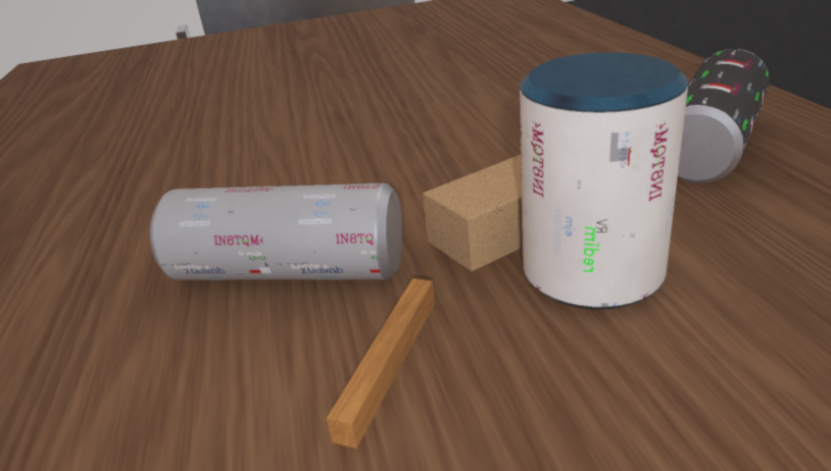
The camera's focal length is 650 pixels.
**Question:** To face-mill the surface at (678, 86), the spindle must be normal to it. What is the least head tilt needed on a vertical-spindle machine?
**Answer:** around 46 degrees

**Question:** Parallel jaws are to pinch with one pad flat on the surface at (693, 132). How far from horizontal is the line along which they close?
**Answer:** around 0 degrees

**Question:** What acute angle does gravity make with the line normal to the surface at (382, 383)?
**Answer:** around 90 degrees

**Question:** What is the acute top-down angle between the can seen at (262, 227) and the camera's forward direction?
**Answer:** around 79 degrees

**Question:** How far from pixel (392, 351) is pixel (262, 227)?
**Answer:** around 10.5 cm

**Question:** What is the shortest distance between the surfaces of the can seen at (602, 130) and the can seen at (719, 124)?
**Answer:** around 8.2 cm

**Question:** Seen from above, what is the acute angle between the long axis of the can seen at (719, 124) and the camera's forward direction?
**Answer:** around 35 degrees

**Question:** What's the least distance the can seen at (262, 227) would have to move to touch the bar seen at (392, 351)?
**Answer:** around 1.5 cm

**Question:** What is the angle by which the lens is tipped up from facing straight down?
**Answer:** around 59 degrees

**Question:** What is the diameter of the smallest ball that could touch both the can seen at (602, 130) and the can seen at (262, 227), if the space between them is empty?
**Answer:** around 7.0 cm

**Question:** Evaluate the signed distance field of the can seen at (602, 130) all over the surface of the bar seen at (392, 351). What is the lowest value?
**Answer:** around 5.1 cm

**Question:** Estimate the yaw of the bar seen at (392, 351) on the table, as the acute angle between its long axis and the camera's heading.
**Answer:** around 24 degrees

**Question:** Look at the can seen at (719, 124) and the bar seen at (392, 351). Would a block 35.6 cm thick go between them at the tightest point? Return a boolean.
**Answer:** false

